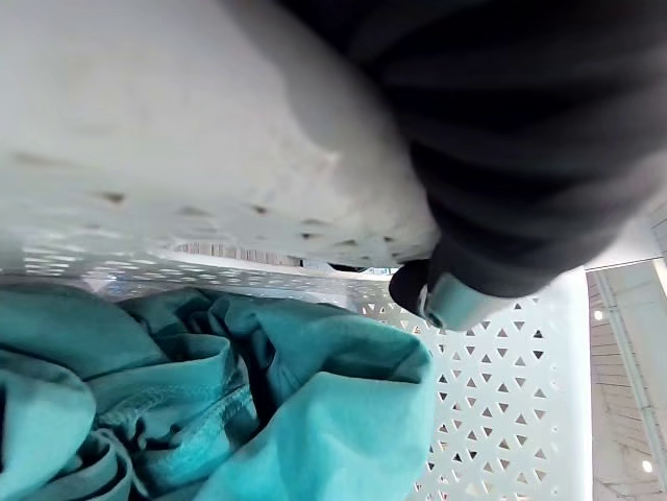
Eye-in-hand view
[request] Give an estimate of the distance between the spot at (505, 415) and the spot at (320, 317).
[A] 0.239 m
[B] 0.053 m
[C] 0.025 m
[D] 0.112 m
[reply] [D]
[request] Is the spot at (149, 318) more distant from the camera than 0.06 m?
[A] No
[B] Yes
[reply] [B]
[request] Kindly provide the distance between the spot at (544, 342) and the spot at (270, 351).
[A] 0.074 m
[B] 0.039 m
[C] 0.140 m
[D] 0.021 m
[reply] [C]
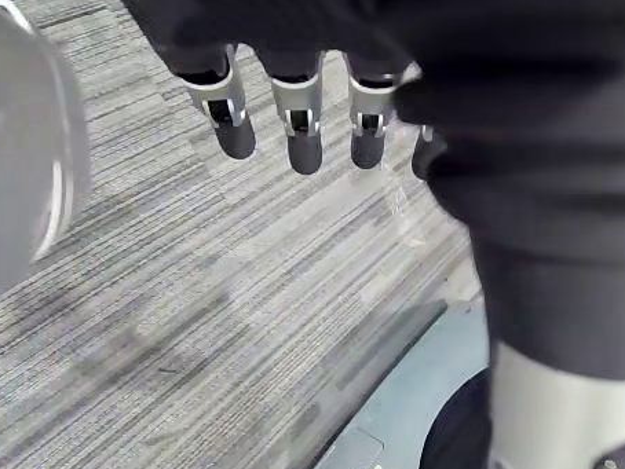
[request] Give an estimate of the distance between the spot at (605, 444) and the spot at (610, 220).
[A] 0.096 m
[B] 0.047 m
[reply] [B]
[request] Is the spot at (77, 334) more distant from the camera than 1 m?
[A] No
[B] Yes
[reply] [A]
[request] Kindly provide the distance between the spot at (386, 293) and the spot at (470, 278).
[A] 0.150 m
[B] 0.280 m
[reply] [B]
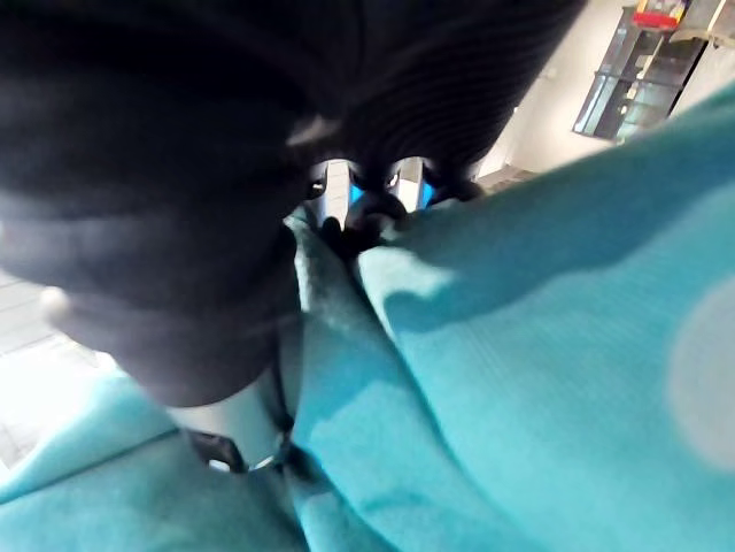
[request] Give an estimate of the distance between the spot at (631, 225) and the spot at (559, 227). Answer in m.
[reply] 0.012 m
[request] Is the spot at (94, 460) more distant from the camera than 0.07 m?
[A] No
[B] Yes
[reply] [B]
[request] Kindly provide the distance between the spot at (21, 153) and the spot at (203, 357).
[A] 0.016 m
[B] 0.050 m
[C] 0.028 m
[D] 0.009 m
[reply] [B]
